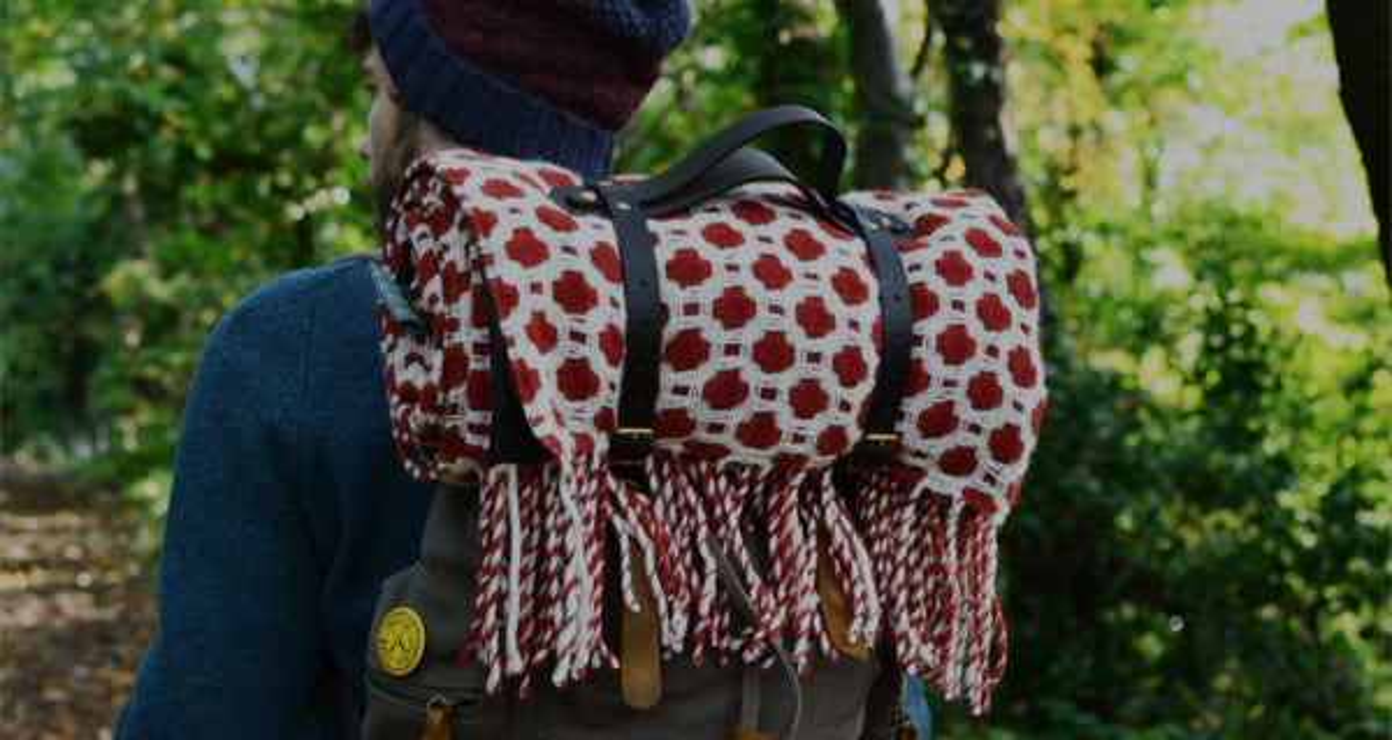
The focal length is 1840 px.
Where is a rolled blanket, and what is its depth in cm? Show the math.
Location: (715, 416)
Opposite edges: (386, 337), (1017, 490)
Apparent size = √((1017 − 386)² + (490 − 337)²) = 649 px
Physical size ≈ 38.1 cm
Distance from the camera = focal length × physical size / apparent size = 1840 × 38.1 / 649 = 108.0 cm
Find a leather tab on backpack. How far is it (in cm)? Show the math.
Location: (641, 643)
Opposite edges: (632, 541), (641, 708)
Apparent size = √((641 − 632)² + (708 − 541)²) = 167 px
Physical size ≈ 9.8 cm
Distance from the camera = focal length × physical size / apparent size = 1840 × 9.8 / 167 = 108.0 cm
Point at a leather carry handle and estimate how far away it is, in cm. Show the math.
Location: (731, 170)
Opposite edges: (553, 198), (845, 151)
Apparent size = √((845 − 553)² + (198 − 151)²) = 296 px
Physical size ≈ 17.9 cm
Distance from the camera = focal length × physical size / apparent size = 1840 × 17.9 / 296 = 111.3 cm
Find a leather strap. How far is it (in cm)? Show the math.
Location: (636, 323)
Opposite edges: (629, 186), (639, 465)
Apparent size = √((639 − 629)² + (465 − 186)²) = 279 px
Physical size ≈ 15.9 cm
Distance from the camera = focal length × physical size / apparent size = 1840 × 15.9 / 279 = 104.9 cm
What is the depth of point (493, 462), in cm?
103.8
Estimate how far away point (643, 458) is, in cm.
106.9
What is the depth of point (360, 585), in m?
1.222
